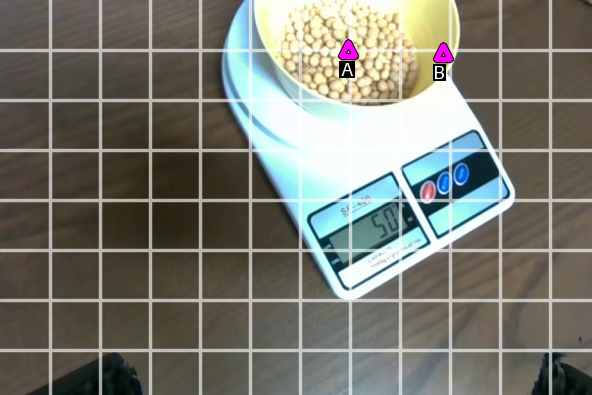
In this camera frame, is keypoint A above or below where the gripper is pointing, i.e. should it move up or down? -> up
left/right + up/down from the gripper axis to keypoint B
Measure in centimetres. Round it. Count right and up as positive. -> [6, 6]
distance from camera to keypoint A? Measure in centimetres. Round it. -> 27
